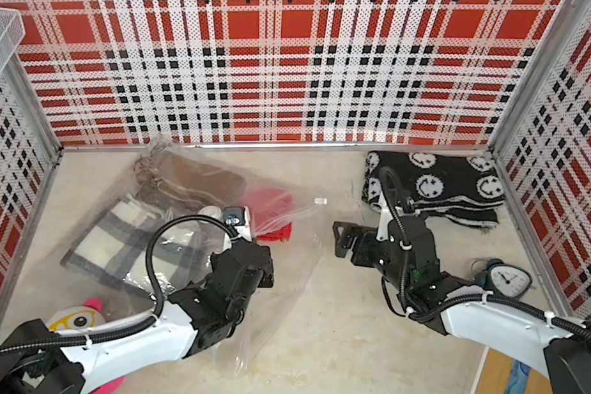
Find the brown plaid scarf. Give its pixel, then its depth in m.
(162, 174), 1.098 m
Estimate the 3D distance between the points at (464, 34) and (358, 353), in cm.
72.2
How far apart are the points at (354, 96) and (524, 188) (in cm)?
48.2
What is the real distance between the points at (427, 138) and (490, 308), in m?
0.765
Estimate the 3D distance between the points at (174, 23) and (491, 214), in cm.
81.5
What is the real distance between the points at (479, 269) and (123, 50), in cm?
90.8
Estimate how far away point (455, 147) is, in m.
1.270
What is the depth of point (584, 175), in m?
0.954
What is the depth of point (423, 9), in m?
0.989
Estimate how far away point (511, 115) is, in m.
1.166
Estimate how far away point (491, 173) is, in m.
1.089
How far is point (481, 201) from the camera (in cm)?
104.0
